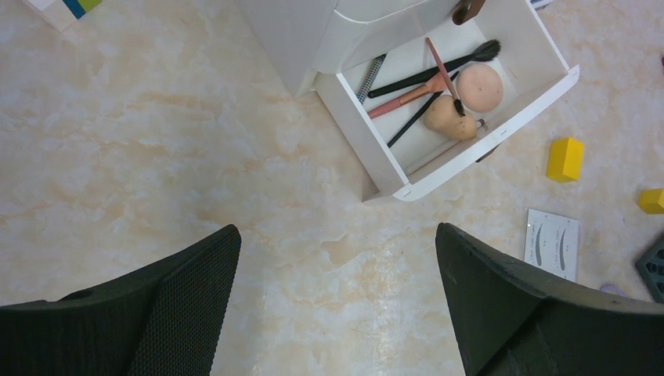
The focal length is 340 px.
In this image, the depth of the puff at pixel (479, 86) is roughly 39.0 cm.
Measured from the camera, the spot at pixel (496, 351) is 9.3 cm away.
In camera coordinates, the spot at pixel (68, 254) has a depth of 28.3 cm.
The distance from the camera to the spot at pixel (308, 274) comes out to 33.5 cm.
